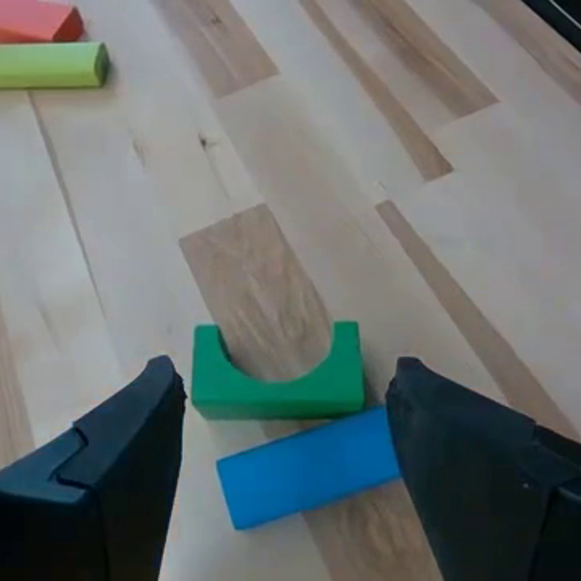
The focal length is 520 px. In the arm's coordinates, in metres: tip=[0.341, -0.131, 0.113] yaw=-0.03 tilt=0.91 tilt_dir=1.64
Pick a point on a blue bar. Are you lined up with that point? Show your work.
Blue bar: pixel (310, 465)
Where the gripper would land if lowered vertically: (300, 477)
Offset right in the picture ~ 0.004 m
Offset up in the picture ~ 0.004 m
Picture right, in the arm's axes = (cos(yaw), sin(yaw)) = (cos(-0.03), sin(-0.03)) = (1.000, -0.030)
Picture up, in the arm's axes = (-sin(yaw), cos(yaw)) = (0.030, 1.000)
Move = offset right * picture right + offset up * picture up = 0.004 * (1.000, -0.030) + 0.004 * (0.030, 1.000) = (0.004, 0.004) m
Goal = tip + move = (0.341, -0.131) + (0.004, 0.004) = (0.345, -0.127) m
Distance to move = sqrt(0.004**2 + 0.004**2) = 0.006 m
Lined up (within 0.02 m)? 0.006 < 0.02, so yes
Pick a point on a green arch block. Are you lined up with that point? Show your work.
Green arch block: pixel (278, 399)
Where the gripper would land if lowered vertically: (300, 477)
Offset right in the picture ~ -0.006 m
Offset up in the picture ~ 0.023 m
Picture right, in the arm's axes = (cos(yaw), sin(yaw)) = (cos(-0.03), sin(-0.03)) = (1.000, -0.030)
Picture up, in the arm's axes = (-sin(yaw), cos(yaw)) = (0.030, 1.000)
Move = offset right * picture right + offset up * picture up = -0.006 * (1.000, -0.030) + 0.023 * (0.030, 1.000) = (-0.005, 0.023) m
Goal = tip + move = (0.341, -0.131) + (-0.005, 0.023) = (0.336, -0.108) m
Distance to move = sqrt((-0.005)**2 + 0.023**2) = 0.024 m
Lined up (within 0.02 m)? 0.024 >= 0.02, so no
